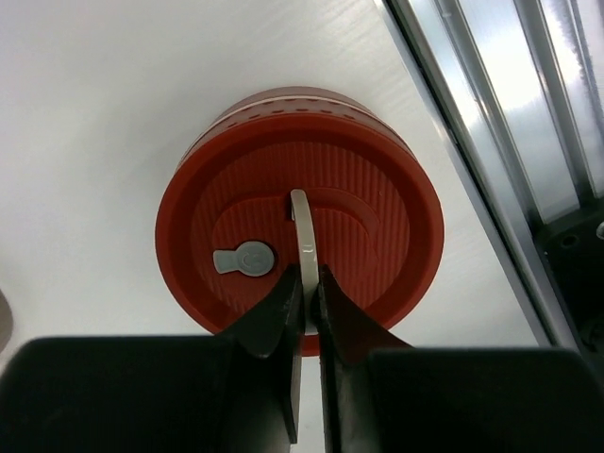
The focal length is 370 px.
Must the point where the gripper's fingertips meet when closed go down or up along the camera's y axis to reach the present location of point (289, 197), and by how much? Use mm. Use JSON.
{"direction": "up", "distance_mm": 30}

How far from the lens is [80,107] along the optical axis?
6.83 inches

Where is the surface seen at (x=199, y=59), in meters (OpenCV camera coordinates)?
(-0.049, -0.076, 0.166)

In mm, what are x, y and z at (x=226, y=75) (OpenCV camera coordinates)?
(-37, -70, 170)

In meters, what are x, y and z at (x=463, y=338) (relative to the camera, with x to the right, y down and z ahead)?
(0.114, 0.080, 0.265)

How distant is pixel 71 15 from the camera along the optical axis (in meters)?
0.155

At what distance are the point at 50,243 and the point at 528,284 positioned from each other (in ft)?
0.979

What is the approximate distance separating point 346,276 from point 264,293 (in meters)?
0.037

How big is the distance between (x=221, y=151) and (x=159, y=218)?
0.123 feet

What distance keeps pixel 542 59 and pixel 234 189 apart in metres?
0.156

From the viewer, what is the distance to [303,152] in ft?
0.450

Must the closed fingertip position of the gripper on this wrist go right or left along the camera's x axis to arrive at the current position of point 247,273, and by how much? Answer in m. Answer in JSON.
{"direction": "left", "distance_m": 0.026}

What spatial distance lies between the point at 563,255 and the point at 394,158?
0.157 m

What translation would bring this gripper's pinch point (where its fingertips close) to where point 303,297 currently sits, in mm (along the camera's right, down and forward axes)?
(-2, 5, -22)

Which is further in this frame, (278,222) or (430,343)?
(430,343)

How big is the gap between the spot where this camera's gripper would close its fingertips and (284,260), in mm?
12

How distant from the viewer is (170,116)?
178 mm

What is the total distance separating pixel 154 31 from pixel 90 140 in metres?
0.063

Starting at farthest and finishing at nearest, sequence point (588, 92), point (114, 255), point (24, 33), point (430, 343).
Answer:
point (430, 343) → point (114, 255) → point (588, 92) → point (24, 33)

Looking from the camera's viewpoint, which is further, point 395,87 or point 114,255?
point 114,255

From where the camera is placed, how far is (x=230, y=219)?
147mm

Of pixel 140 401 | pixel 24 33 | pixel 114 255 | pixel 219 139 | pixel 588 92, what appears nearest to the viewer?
pixel 140 401

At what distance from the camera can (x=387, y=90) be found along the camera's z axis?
17.7 centimetres

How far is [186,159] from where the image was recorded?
5.51 inches

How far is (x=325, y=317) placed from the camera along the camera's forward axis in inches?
3.80

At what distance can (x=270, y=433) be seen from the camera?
0.070 metres

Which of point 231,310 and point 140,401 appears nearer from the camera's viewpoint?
point 140,401
